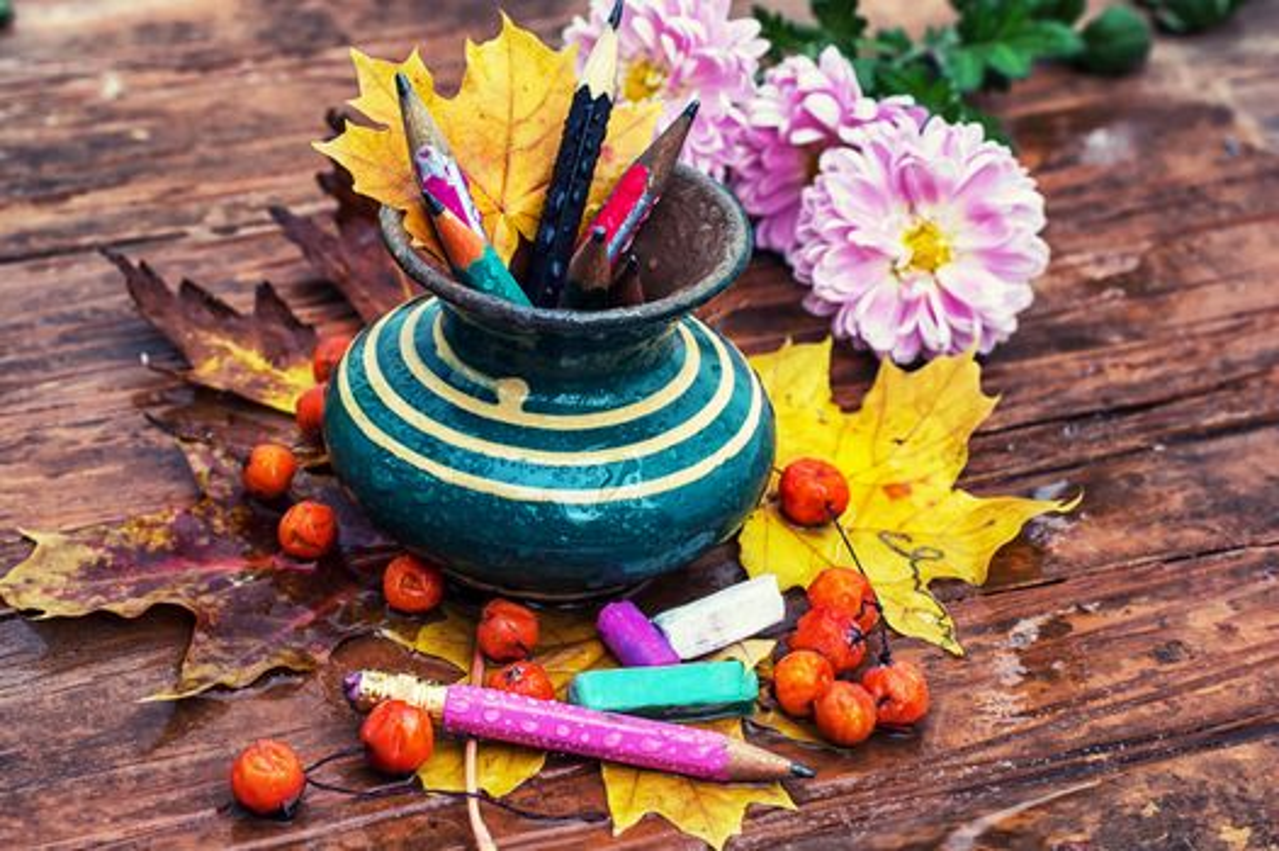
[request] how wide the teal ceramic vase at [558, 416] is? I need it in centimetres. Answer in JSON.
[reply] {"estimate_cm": 9.9}
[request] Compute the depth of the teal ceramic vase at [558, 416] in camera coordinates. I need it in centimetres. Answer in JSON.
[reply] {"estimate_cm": 59.4}
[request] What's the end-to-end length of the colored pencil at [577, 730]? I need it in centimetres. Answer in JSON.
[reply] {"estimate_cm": 10.7}
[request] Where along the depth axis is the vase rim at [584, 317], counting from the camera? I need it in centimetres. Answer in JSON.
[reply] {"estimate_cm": 56.6}
